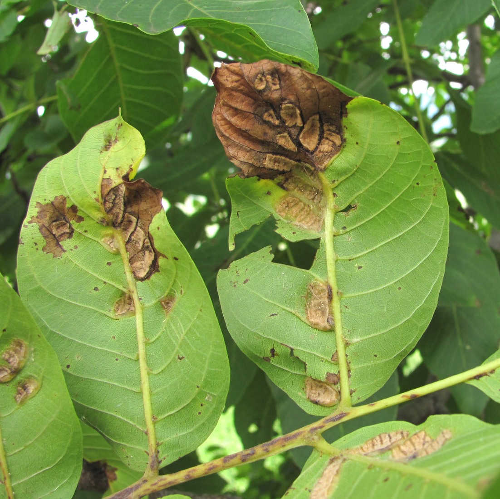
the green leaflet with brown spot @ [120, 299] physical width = 5.0 cm
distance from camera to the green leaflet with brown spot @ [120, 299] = 23.9 cm
